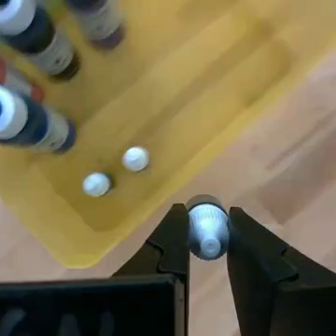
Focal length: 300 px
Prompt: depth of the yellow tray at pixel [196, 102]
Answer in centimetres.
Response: 26.5 centimetres

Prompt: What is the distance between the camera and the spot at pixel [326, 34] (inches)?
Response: 10.4 inches

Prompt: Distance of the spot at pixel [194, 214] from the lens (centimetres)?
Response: 10.1 centimetres

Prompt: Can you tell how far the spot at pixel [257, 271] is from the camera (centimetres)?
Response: 6.6 centimetres

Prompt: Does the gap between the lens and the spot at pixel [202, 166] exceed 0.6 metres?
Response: no

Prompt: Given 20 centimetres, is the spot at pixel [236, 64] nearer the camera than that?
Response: no

